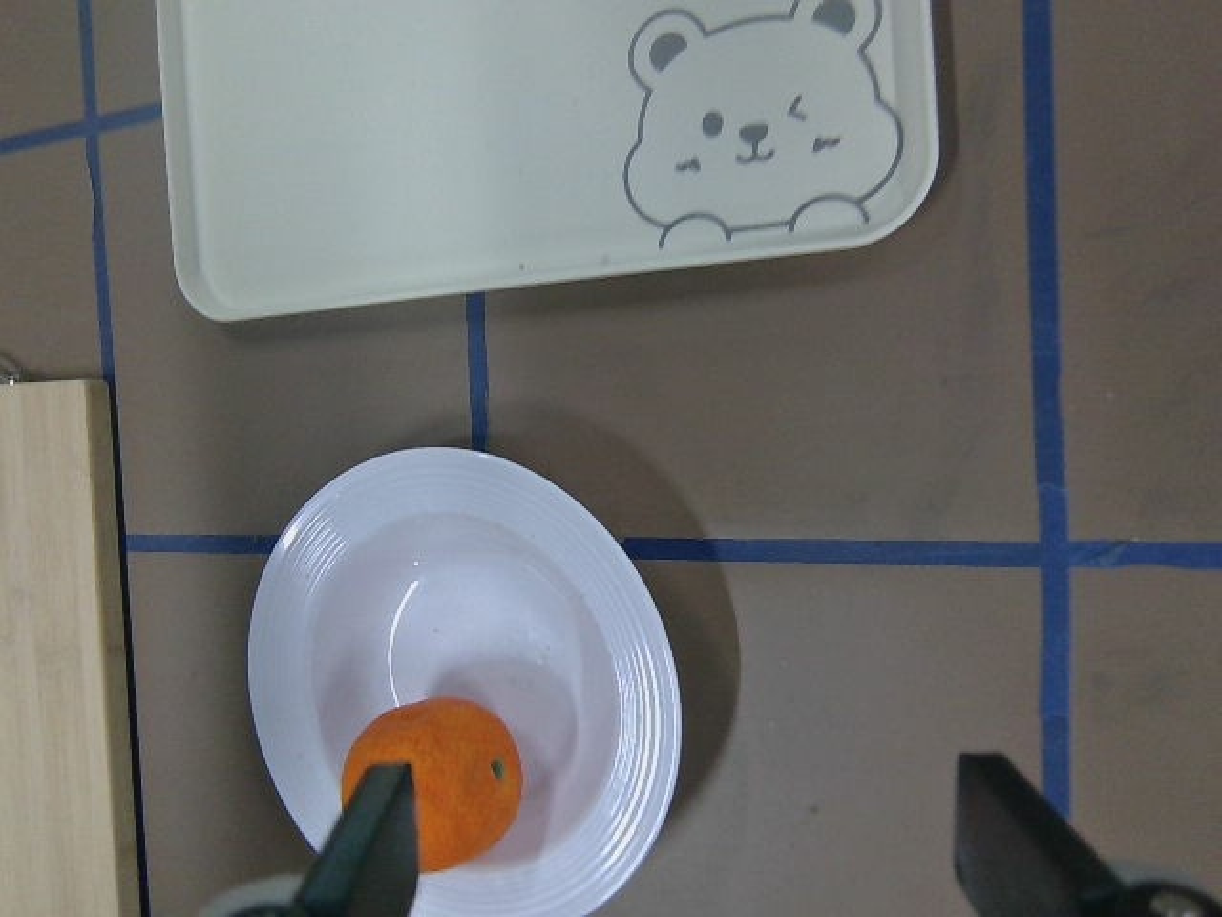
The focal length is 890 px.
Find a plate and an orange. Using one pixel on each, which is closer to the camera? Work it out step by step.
Plate: at (440, 572), depth ~ 42.3 cm
Orange: at (455, 744), depth ~ 37.4 cm
Depths: 37.4 < 42.3
Closer: orange
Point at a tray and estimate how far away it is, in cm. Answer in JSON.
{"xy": [375, 151], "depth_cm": 43.2}
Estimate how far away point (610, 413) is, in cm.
39.9
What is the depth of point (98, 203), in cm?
50.4
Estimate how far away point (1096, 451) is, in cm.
33.0
